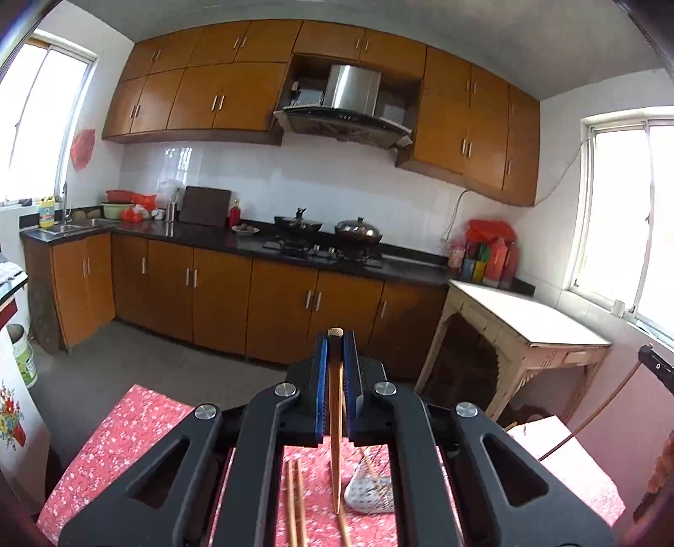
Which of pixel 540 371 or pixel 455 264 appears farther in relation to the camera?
pixel 455 264

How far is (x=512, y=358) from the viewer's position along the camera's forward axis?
748 mm

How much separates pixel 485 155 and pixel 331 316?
1.49m

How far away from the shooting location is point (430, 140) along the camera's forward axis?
4.616ft

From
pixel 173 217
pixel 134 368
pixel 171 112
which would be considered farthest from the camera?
pixel 173 217

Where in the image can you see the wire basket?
[371,495]

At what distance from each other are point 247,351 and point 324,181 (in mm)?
1279

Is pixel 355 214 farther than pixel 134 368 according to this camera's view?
Yes

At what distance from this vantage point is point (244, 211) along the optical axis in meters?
1.83

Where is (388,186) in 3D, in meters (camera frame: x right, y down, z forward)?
(0.387, -0.647, 1.829)

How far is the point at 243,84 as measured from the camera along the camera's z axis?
4.164 feet

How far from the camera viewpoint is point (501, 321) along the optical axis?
867 millimetres

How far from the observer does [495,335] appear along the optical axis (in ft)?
2.92

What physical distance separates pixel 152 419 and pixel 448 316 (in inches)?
55.63

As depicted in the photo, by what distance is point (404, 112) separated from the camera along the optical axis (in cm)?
166.9

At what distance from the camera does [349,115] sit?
51.01 inches

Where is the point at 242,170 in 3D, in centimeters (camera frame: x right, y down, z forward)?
(-70.9, -77.3, 175.9)

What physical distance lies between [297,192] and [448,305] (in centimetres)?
127.9
